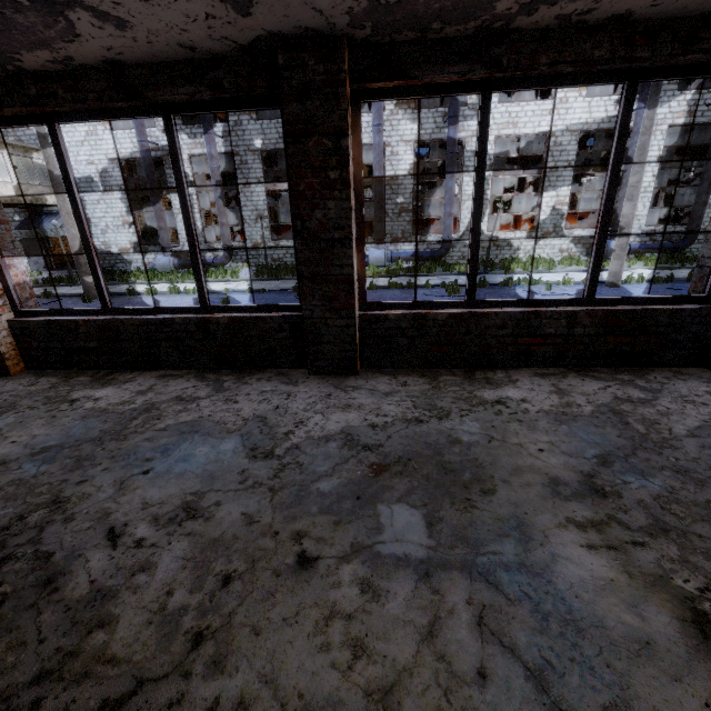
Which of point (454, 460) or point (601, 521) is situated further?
point (454, 460)

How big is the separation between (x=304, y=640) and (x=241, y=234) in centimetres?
2741

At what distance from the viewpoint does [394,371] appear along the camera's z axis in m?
4.27

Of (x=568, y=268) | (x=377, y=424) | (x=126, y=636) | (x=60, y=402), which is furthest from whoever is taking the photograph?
(x=568, y=268)

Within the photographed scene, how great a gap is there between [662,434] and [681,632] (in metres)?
1.80

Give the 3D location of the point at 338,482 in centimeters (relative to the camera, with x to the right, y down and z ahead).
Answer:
(-12, 90, 251)

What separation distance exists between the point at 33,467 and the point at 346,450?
97.4 inches

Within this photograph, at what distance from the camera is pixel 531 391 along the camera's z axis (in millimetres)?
3656

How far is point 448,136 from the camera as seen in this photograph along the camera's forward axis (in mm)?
19094

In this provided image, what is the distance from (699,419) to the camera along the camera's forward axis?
306 centimetres

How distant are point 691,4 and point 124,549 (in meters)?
5.64

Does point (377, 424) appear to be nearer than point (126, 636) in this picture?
No

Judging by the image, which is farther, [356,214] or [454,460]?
[356,214]

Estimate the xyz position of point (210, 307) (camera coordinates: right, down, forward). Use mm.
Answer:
(-1784, -595, 4375)

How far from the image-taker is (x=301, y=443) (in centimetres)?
296

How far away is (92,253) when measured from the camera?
4250mm

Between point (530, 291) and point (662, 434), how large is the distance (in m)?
11.7

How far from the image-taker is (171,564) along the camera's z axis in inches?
76.9

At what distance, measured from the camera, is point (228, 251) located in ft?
72.7

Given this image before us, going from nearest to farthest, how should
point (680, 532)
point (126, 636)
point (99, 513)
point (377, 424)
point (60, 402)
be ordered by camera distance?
point (126, 636)
point (680, 532)
point (99, 513)
point (377, 424)
point (60, 402)

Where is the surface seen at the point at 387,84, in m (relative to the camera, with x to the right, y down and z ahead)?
(0.30, -2.57, 3.38)

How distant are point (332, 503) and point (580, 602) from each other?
54.6 inches

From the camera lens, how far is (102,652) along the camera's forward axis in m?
1.56
